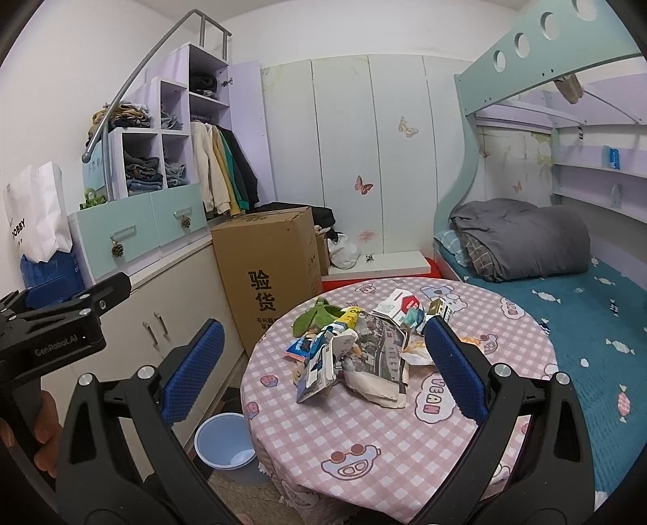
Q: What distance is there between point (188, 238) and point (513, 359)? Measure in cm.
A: 131.0 cm
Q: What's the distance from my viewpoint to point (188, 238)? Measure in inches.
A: 43.9 in
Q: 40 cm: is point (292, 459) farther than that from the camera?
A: no
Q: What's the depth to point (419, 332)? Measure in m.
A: 0.419 m
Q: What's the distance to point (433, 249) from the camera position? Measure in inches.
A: 67.7 in
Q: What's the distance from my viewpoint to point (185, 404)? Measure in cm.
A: 6.6 cm
